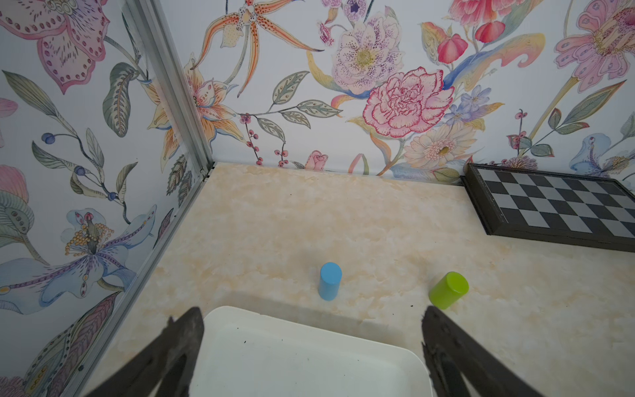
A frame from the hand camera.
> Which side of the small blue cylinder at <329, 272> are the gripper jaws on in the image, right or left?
left
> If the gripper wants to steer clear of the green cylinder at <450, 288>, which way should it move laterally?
left
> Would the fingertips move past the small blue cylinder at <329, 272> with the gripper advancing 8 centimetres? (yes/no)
No.
